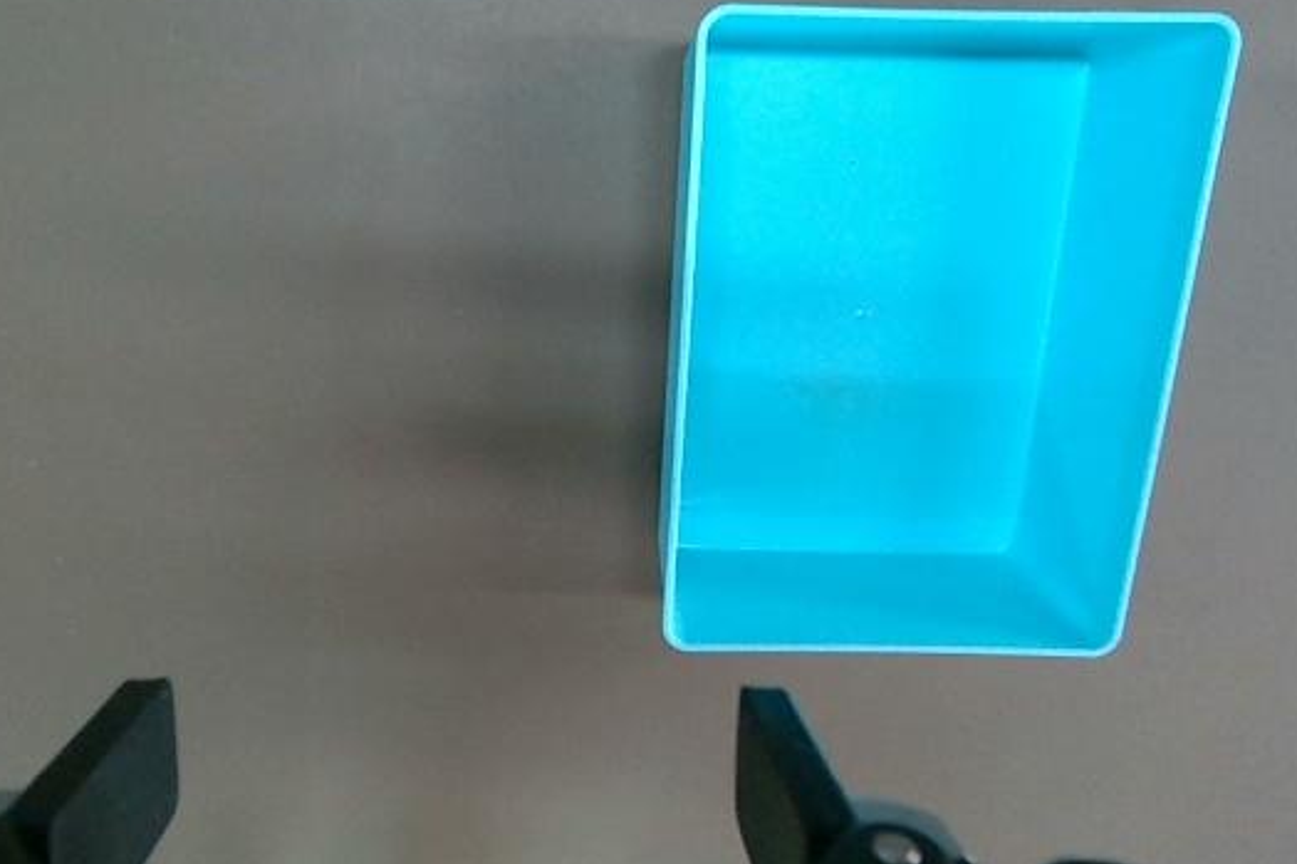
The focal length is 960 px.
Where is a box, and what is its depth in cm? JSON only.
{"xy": [1120, 308], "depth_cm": 48.8}
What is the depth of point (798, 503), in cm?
58.4
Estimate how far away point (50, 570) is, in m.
0.61
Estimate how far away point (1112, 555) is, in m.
0.49
